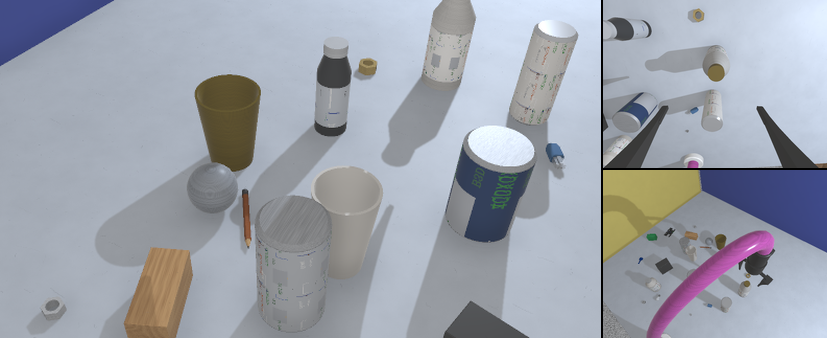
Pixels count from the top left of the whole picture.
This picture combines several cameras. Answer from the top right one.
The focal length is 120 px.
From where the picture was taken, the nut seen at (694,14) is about 28.9 centimetres away.
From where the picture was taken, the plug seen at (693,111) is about 41.5 centimetres away.
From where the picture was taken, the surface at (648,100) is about 37.5 centimetres away.
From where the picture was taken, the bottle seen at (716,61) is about 22.0 centimetres away.
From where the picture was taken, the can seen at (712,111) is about 28.6 centimetres away.
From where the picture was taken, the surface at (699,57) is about 34.8 centimetres away.
